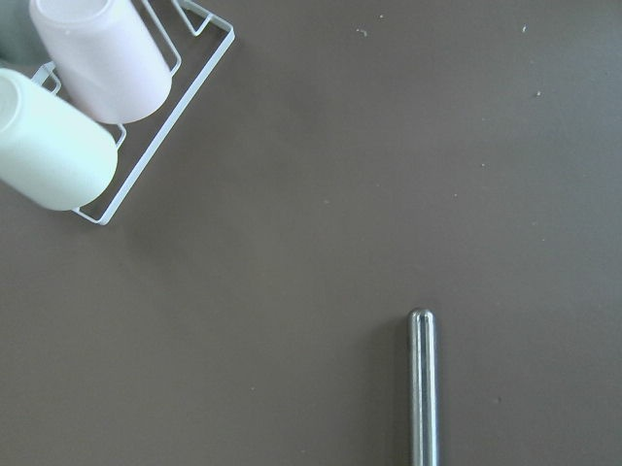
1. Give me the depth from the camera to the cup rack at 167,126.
The camera is 0.426 meters from the cup rack at 167,126.
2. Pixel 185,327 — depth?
I'd say 0.403 meters.
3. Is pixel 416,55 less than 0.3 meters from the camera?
No.
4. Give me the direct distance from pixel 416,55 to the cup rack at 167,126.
They're about 0.253 meters apart.
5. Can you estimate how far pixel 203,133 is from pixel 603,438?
0.461 meters
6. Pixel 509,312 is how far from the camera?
Maybe 0.417 meters.
